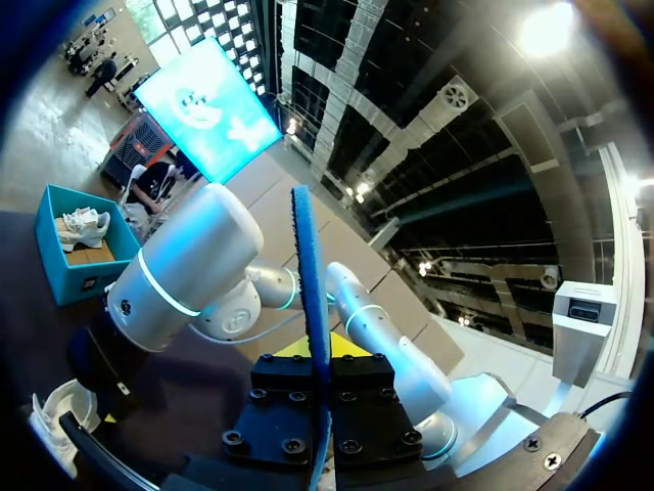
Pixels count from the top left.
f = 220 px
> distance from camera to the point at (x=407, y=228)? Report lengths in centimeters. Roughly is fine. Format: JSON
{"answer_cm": 831}
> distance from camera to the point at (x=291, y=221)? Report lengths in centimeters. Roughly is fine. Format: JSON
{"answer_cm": 226}
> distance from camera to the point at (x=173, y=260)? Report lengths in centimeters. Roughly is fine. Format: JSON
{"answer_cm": 16}
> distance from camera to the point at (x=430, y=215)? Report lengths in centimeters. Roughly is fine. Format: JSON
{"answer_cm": 637}
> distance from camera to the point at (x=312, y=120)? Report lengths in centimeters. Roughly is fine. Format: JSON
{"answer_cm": 743}
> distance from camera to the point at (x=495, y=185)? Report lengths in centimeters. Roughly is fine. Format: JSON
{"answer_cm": 381}
